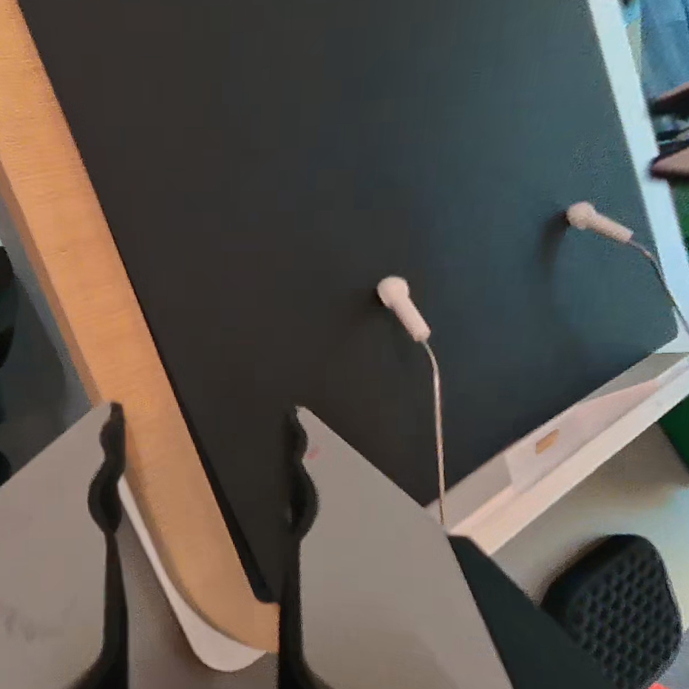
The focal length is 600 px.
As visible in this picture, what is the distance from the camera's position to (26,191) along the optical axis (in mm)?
144

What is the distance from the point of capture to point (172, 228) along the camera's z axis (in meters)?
0.168

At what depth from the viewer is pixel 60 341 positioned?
0.317 metres

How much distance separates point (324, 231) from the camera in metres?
0.206

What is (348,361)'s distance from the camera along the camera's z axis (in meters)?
0.200

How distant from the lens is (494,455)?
23.9 cm

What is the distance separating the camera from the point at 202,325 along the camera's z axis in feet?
0.544

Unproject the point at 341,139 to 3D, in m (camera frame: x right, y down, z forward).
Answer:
(-0.005, -0.065, 0.222)

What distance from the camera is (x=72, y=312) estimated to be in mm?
144

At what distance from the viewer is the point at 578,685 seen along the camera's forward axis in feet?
0.236
